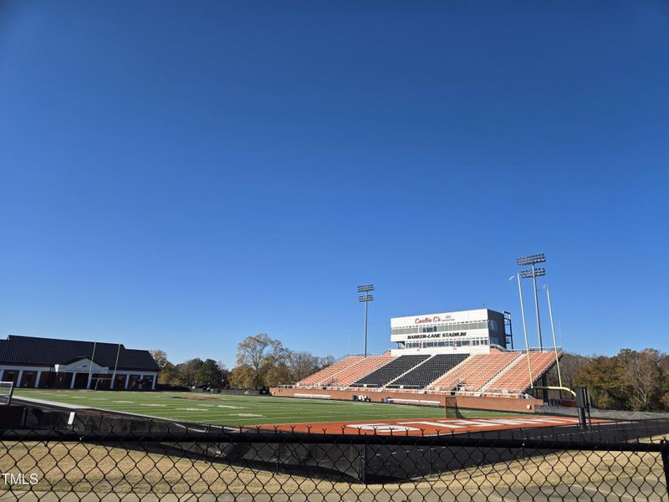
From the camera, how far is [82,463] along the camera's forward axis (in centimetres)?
1021

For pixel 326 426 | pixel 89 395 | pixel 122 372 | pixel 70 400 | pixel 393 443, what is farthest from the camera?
pixel 122 372

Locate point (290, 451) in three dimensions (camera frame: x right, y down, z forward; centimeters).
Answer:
(-97, 441, 957)

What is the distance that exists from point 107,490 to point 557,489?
823cm

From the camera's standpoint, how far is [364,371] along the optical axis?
6638cm

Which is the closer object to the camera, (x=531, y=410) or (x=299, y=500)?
(x=299, y=500)

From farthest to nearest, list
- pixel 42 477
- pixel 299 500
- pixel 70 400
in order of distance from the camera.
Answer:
pixel 70 400, pixel 42 477, pixel 299 500

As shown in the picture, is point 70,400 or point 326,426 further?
point 70,400

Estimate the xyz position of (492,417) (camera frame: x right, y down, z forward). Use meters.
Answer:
(11.48, 12.09, 31.62)

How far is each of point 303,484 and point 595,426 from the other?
1925 centimetres

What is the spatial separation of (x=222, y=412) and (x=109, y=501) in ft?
72.8

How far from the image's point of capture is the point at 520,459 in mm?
11820

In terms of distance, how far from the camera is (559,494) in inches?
310

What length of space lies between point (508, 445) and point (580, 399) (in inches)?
760

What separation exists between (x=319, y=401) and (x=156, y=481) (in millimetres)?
42492

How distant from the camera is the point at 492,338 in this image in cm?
6344

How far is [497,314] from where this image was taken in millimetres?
65938

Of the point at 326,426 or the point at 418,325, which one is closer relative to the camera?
the point at 326,426

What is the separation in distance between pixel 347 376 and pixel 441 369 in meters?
14.7

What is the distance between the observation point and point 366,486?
7.74 metres

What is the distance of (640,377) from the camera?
4741 centimetres

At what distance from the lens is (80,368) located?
65750 mm

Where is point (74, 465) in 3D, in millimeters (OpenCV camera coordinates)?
(-5772, 4753, 9625)
